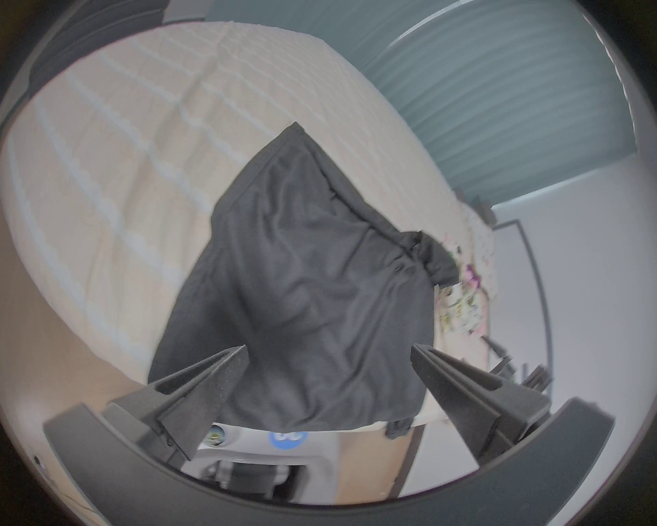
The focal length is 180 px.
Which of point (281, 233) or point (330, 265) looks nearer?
point (281, 233)

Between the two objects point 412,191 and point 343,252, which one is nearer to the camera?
point 343,252

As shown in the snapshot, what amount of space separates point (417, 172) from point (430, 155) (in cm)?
101.8

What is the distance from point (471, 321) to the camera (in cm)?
40.7

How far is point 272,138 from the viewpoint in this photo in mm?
223

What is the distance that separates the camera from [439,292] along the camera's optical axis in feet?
1.464

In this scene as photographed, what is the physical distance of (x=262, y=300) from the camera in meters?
0.165

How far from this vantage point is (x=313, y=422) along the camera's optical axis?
16.3 centimetres

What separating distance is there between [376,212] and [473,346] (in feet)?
2.743

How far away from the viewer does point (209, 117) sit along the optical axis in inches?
6.52

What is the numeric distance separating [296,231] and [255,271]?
7.1cm

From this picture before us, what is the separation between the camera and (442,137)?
1.111 metres

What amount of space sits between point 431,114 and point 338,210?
59.69 inches

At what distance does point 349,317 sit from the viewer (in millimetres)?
229

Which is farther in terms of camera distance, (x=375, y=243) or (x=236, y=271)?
(x=375, y=243)

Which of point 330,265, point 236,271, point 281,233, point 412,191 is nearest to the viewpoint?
point 236,271

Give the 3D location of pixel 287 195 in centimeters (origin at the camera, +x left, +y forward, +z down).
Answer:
(4.9, 20.7, -8.2)

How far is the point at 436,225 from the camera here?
1.915 feet

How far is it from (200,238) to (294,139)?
0.202 metres

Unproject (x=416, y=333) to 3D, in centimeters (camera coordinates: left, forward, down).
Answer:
(-18.1, 32.1, 14.2)

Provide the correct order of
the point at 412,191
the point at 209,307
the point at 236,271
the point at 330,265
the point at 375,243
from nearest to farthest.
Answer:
the point at 209,307, the point at 236,271, the point at 330,265, the point at 375,243, the point at 412,191

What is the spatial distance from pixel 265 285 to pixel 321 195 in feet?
0.493

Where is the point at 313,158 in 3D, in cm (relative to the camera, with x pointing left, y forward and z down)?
(2.1, 25.0, -16.2)
